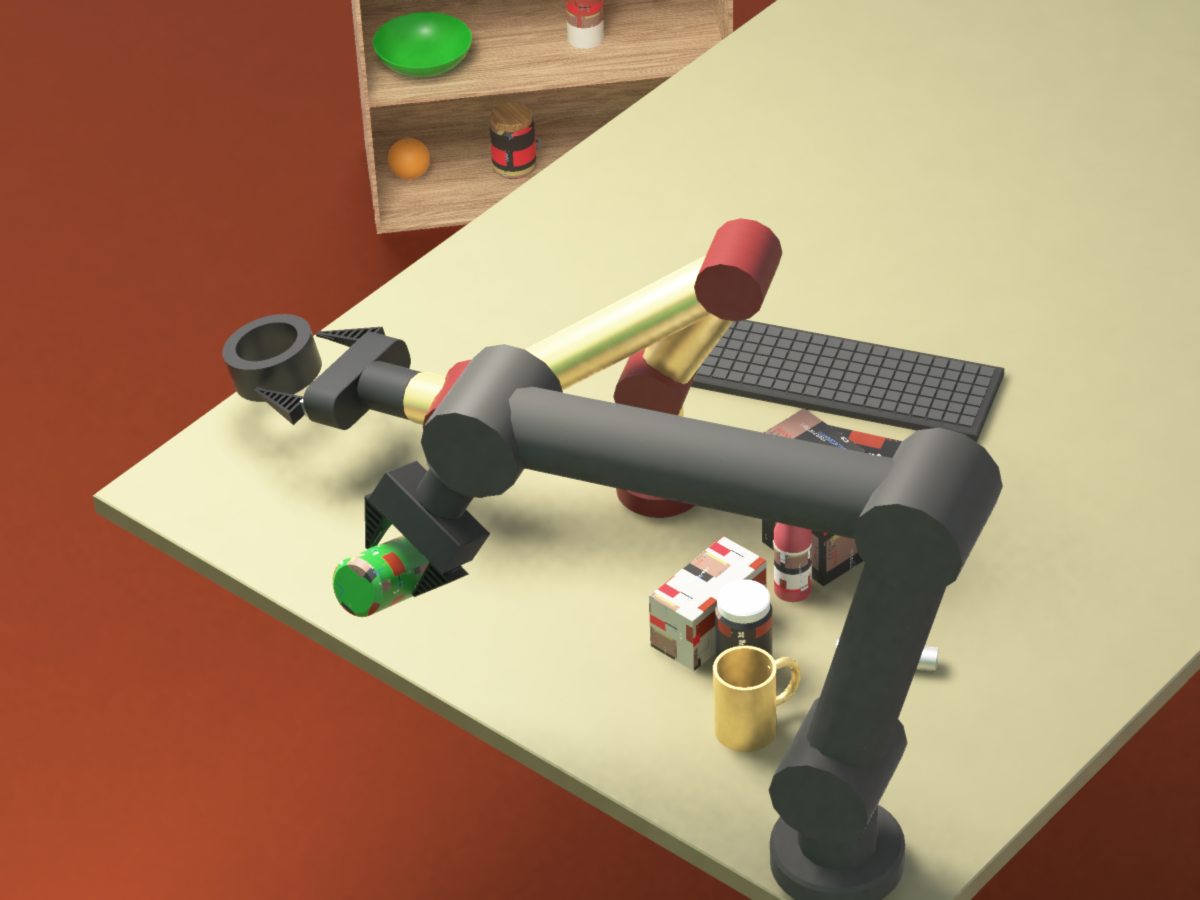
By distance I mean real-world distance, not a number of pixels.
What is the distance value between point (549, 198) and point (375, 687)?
34.81 inches

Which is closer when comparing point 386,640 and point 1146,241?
point 386,640

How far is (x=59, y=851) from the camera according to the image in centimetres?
487.0

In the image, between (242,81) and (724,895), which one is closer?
(724,895)

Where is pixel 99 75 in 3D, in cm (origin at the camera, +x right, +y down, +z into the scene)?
(-88.6, -66.3, 628.5)

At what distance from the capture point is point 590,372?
3.94 meters

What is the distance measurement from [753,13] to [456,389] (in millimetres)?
2944

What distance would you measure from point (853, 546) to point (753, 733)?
310 millimetres

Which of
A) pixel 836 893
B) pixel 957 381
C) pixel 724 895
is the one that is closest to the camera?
pixel 836 893

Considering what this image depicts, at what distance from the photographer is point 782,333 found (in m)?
4.32

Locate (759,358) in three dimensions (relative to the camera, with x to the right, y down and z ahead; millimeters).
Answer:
(192, -110, 4281)

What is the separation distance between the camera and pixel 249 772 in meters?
4.97

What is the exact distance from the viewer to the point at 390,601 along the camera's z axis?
363.7 cm

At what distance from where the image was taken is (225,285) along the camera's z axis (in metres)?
5.82

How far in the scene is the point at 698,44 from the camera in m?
5.83

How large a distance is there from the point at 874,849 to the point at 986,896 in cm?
115.0

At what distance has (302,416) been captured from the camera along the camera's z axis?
4089 millimetres

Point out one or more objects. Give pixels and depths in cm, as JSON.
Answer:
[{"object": "jar", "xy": [744, 617], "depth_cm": 381.9}, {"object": "mug", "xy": [749, 697], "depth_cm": 375.2}]
